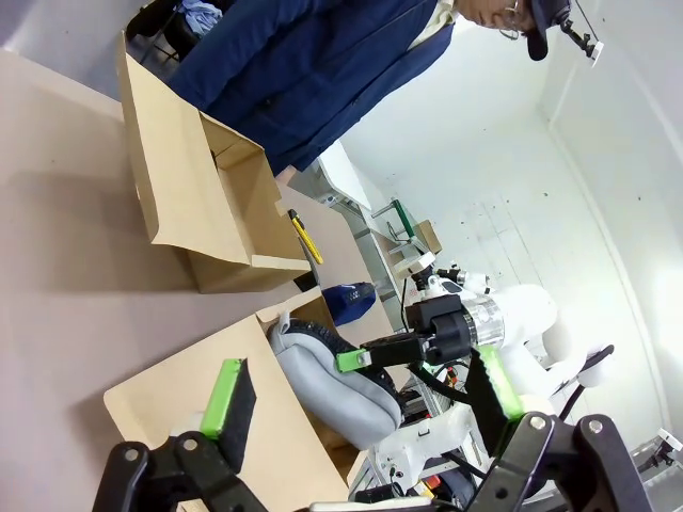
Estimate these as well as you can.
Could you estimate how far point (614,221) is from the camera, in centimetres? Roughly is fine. 280 cm.
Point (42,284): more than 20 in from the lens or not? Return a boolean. False
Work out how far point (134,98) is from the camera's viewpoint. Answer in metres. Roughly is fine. 0.29 m.
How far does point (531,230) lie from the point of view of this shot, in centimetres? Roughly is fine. 310 cm.
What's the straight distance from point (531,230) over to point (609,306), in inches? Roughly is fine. 39 in.
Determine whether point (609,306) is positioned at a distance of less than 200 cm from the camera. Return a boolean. False
